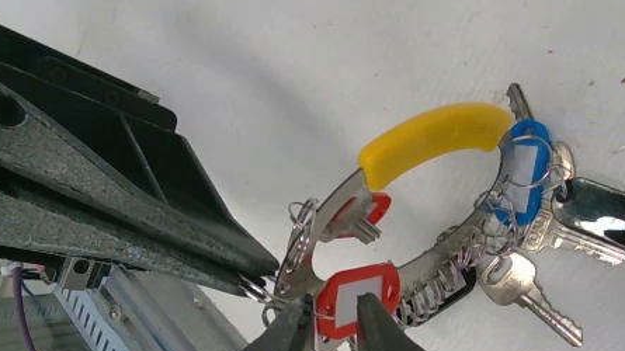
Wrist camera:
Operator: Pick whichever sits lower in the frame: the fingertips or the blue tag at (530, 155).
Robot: The fingertips
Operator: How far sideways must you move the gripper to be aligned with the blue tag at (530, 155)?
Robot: Right: 80 millimeters
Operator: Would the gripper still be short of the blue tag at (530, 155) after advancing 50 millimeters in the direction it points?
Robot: Yes
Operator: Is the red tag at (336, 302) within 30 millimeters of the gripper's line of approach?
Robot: Yes
